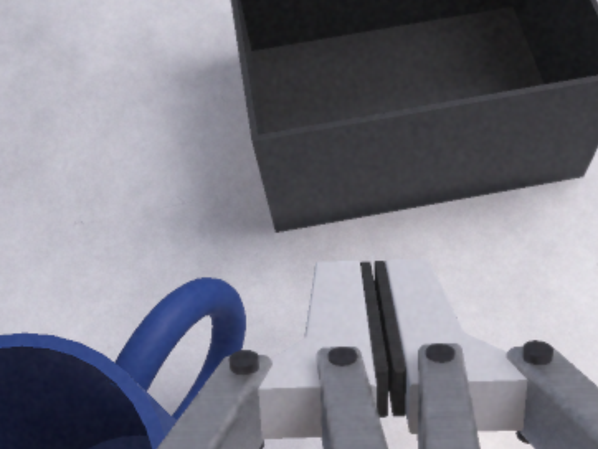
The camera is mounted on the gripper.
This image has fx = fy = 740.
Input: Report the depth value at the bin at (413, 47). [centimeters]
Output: 31.1 centimeters
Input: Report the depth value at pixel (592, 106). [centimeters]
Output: 23.6 centimeters
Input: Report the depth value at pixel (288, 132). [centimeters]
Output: 22.5 centimeters
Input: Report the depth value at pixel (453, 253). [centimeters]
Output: 26.9 centimeters
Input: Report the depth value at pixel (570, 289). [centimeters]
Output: 25.9 centimeters
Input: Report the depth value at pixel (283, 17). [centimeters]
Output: 30.2 centimeters
